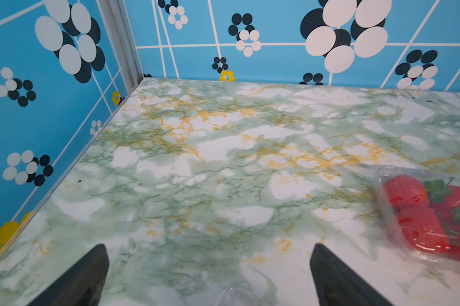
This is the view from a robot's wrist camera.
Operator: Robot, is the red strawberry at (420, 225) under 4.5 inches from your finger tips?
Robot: no
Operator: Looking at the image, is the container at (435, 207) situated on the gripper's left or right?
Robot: It's right for the container at (435, 207).
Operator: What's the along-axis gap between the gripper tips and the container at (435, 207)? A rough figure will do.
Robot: 9 centimetres forward.
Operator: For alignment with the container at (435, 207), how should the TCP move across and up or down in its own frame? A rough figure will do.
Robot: To line the gripper up with the container at (435, 207) in its own frame, it should move 23 centimetres right and 7 centimetres down.
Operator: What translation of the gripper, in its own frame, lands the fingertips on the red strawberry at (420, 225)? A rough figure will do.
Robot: It's 21 centimetres right, 7 centimetres down and 8 centimetres forward in the gripper's frame.
